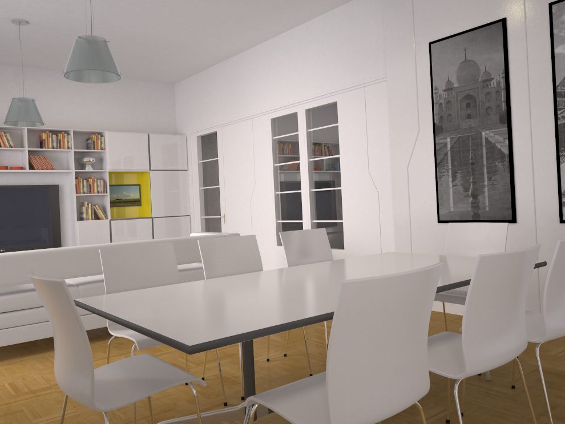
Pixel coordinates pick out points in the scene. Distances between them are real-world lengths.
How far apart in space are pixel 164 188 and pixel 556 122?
655 centimetres

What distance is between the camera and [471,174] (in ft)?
15.3

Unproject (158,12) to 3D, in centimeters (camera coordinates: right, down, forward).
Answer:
(-149, -239, 600)

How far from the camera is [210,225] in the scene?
9387 mm

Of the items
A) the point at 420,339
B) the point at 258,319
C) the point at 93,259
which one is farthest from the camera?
the point at 93,259

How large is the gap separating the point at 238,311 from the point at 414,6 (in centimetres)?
419

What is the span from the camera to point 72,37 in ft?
22.1

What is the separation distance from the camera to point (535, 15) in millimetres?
4147

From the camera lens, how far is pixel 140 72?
28.2 ft

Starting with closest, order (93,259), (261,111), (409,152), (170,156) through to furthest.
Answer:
1. (93,259)
2. (409,152)
3. (261,111)
4. (170,156)

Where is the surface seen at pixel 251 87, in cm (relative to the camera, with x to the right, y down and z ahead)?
(-47, -188, 761)

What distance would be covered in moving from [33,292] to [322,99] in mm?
3994

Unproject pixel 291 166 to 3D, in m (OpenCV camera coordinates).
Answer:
(0.13, -0.63, 7.03)

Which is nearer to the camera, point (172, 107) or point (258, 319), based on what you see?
point (258, 319)

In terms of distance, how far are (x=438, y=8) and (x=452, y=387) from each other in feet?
11.6

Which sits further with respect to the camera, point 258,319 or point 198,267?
point 198,267

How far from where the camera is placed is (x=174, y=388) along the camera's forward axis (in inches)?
128

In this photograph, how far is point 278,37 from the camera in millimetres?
7053

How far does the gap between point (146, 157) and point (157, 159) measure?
0.19 meters

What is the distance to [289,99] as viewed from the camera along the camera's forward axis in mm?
6921

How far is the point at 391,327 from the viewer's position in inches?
61.6

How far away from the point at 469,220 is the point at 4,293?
13.4 feet

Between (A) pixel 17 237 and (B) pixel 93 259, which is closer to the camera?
(B) pixel 93 259
